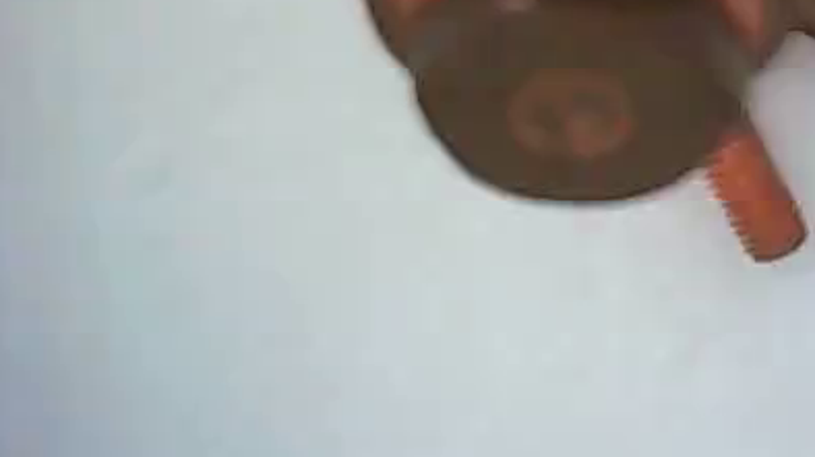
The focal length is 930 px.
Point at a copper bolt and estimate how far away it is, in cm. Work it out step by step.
Position in the image: (762, 207)
Edges: (726, 210), (781, 180)
Apparent size = sqrt((781 - 726)**2 + (210 - 180)**2) = 63 px
Actual size ~ 1.7 cm
Depth = focal length * actual size / apparent size = 930 * 1.7 / 63 = 25.1 cm
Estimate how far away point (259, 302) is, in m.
0.27
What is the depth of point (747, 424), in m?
0.26
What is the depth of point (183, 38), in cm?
27.9
